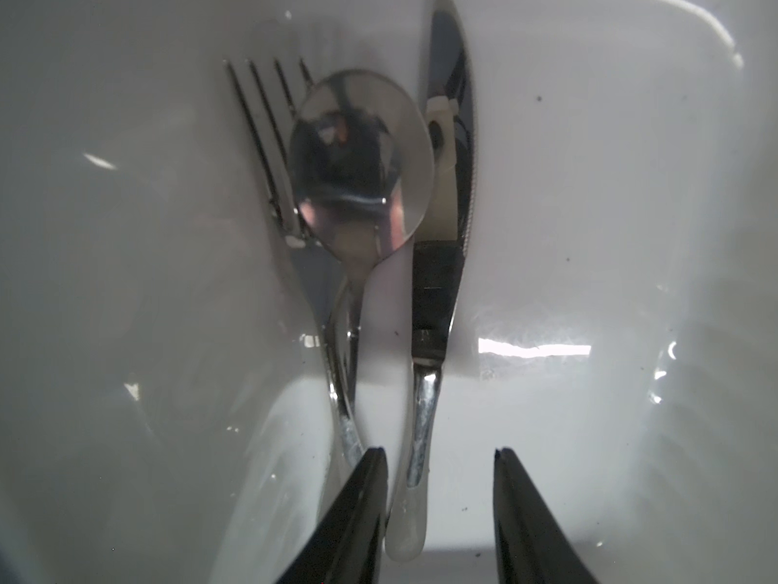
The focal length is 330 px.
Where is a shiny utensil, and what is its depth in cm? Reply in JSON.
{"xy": [440, 248], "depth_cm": 9.7}
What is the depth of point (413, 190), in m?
0.080
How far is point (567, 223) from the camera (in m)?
0.097
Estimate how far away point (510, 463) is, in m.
0.085
